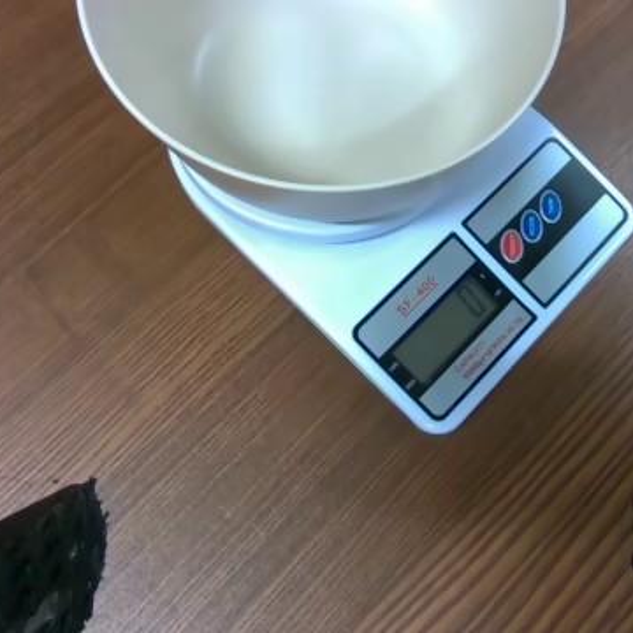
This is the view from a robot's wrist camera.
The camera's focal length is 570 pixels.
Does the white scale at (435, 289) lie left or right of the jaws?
right
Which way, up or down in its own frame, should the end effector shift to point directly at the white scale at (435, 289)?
down
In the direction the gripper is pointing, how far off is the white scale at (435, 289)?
6.5 in
